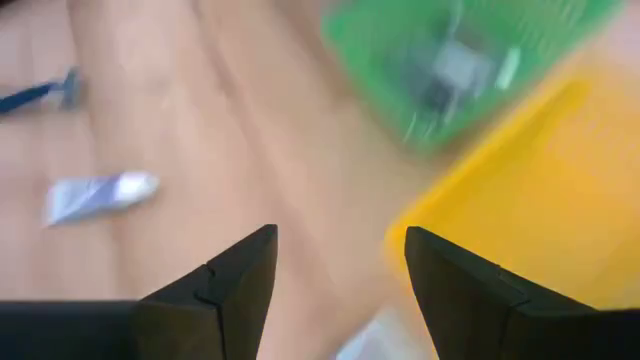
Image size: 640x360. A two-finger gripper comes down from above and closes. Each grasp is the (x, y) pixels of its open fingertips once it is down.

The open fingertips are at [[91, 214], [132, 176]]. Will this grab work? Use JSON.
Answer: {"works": false, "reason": "slips"}

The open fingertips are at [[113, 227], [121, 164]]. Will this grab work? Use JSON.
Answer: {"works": true}

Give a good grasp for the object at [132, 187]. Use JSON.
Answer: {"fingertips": [[109, 221], [115, 171]]}

